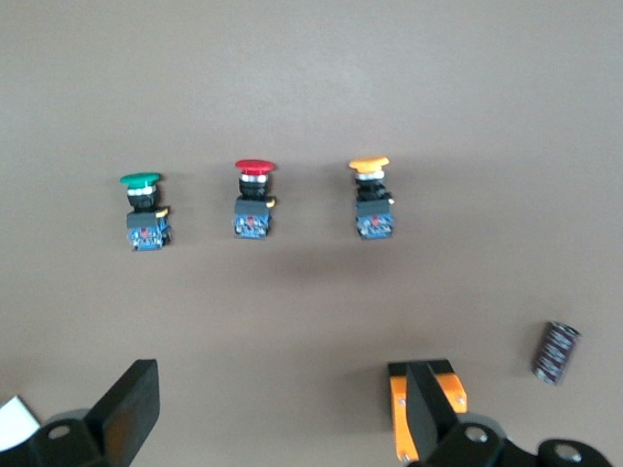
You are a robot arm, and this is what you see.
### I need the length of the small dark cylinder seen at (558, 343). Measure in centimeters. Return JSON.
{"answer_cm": 6.5}

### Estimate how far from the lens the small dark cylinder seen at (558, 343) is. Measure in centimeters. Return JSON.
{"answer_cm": 45.5}

